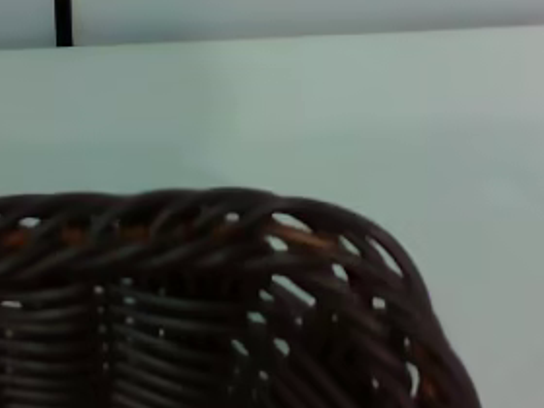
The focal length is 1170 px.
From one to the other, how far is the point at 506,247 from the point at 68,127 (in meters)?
0.170

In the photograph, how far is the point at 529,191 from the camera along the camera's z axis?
451 millimetres

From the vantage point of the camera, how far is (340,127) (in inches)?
18.07

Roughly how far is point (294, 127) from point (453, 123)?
0.062 m

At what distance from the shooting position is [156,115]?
1.496 feet

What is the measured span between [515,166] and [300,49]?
0.318ft

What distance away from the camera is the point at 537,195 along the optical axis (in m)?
0.451

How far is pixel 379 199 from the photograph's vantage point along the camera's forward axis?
0.442 m

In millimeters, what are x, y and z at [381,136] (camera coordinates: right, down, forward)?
(42, -26, 458)

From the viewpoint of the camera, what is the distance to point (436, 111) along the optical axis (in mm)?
467

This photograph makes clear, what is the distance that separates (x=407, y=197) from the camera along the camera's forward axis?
445 millimetres

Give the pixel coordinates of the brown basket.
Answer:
(6,387)

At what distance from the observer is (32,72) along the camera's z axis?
1.517ft

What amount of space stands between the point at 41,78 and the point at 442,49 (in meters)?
0.162

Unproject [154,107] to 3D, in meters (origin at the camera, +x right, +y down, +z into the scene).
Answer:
(-0.046, -0.038, 0.458)
